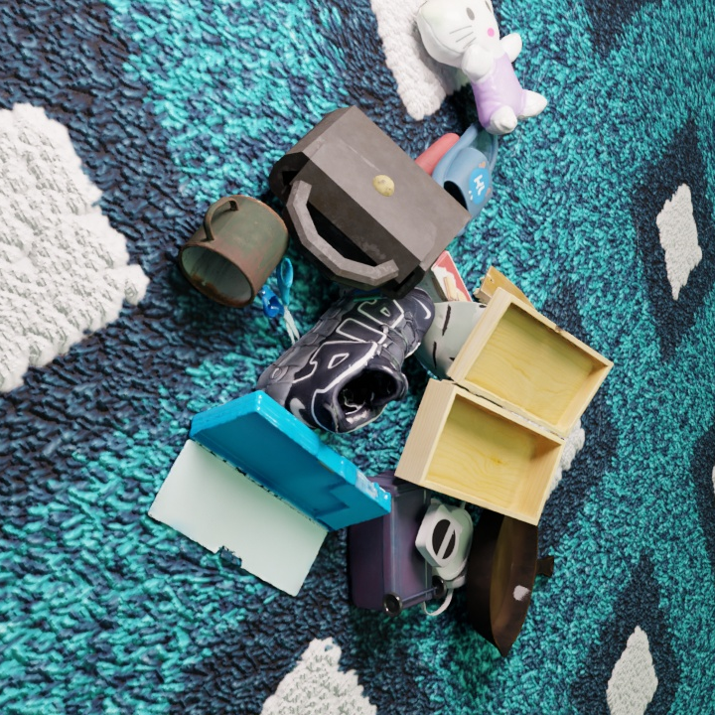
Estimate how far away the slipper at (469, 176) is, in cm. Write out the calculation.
Edges: (497, 135), (448, 193)
True size across the line of sight ≈ 10.2 cm
Size in the image = √((497 - 448)² + (193 - 135)²) = 76 px
Focal length ≈ 910 px
Distance from the camera = focal length · true size / size in the image = 910 · 10.2 / 76 = 122.1 cm
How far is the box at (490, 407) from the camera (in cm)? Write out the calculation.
Edges: (532, 306), (443, 495)
True size across the line of sight ≈ 26.1 cm
Size in the image = √((532 - 443)² + (495 - 306)²) = 209 px
Distance from the camera = focal length · true size / size in the image = 910 · 26.1 / 209 = 113.6 cm
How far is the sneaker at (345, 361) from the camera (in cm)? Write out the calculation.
Edges: (297, 419), (426, 292)
True size across the line of sight ≈ 20.0 cm
Size in the image = √((426 - 297)² + (419 - 292)²) = 181 px
Distance from the camera = focal length · true size / size in the image = 910 · 20.0 / 181 = 100.6 cm
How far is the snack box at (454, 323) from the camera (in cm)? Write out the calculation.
Edges: (447, 252), (443, 379)
True size across the line of sight ≈ 17.2 cm
Size in the image = √((447 - 443)² + (379 - 252)²) = 127 px
Distance from the camera = focal length · true size / size in the image = 910 · 17.2 / 127 = 123.2 cm
